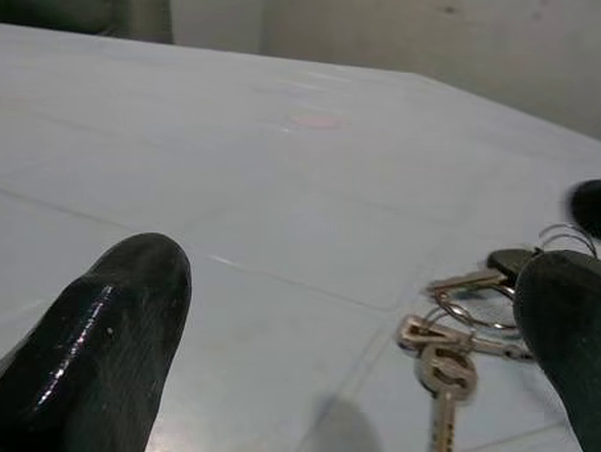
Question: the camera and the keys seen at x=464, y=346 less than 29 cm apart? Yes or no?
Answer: yes

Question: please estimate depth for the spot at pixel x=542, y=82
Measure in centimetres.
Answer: roughly 88.1 cm

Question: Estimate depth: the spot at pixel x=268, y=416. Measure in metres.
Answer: roughly 0.165 m

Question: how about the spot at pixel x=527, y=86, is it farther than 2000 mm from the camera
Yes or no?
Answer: no

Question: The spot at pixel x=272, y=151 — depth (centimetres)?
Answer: roughly 40.5 cm

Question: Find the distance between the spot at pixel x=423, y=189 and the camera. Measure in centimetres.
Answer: roughly 37.6 cm

